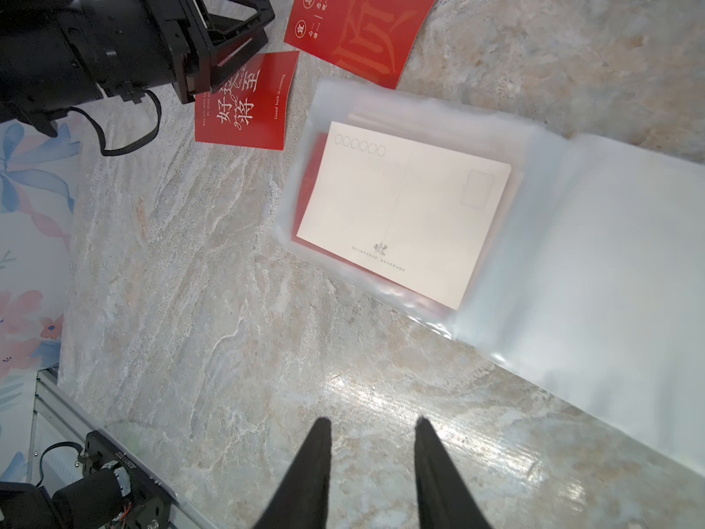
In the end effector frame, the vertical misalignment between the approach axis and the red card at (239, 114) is 0.080m up.
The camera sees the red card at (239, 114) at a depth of 0.328m.
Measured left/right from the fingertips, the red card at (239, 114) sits 0.156m to the left.
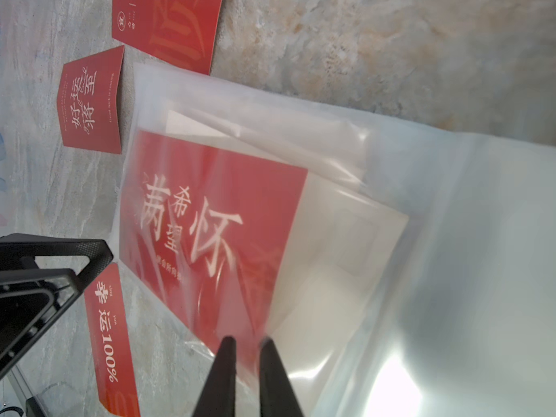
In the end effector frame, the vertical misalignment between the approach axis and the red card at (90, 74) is 0.068m up.
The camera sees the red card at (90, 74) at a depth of 0.282m.
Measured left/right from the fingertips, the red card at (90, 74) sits 0.171m to the left.
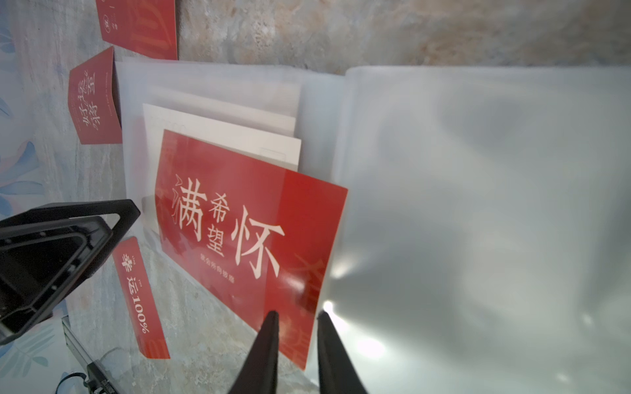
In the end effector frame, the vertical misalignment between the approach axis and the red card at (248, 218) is 0.024m up.
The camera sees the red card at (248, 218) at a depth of 0.121m.
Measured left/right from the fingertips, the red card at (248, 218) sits 0.030m to the left.
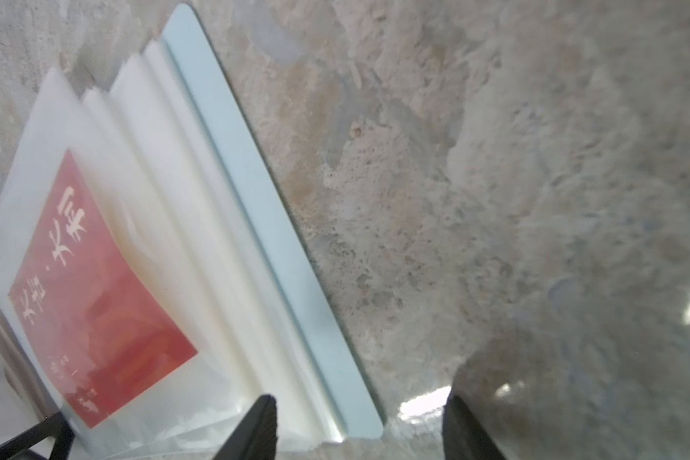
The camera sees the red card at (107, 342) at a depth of 0.173m.
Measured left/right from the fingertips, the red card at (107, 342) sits 0.135m to the left.
